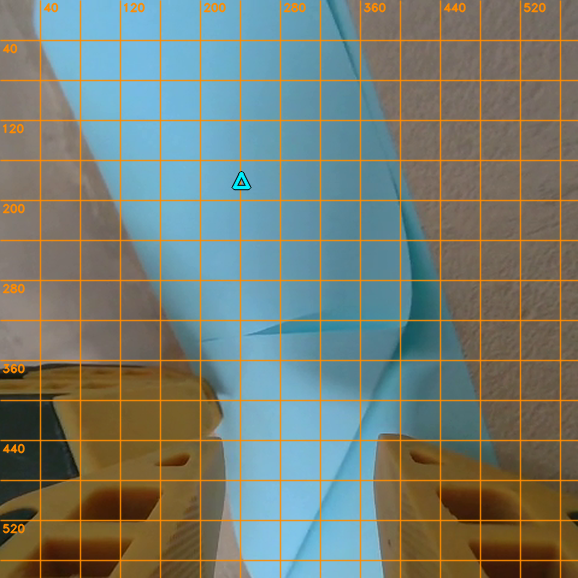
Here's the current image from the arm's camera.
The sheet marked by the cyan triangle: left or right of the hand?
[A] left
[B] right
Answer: [A]
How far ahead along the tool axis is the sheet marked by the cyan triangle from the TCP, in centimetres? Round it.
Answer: 4 centimetres
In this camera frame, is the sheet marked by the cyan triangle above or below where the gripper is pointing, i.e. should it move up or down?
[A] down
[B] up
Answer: [B]
